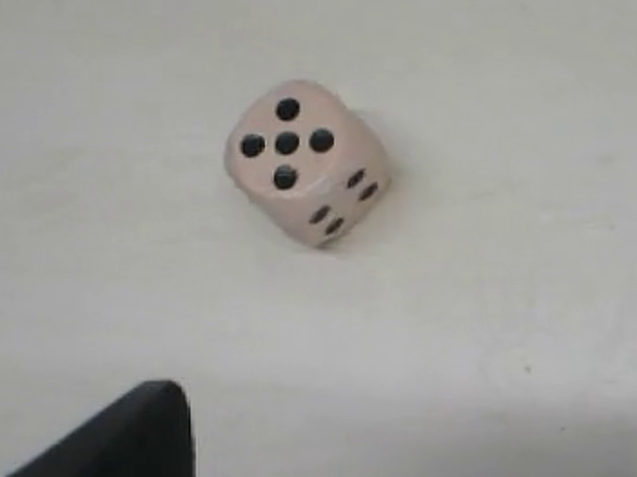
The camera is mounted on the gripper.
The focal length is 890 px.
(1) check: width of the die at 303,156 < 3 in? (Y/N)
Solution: Y
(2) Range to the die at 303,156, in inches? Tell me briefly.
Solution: About 7.8 in.
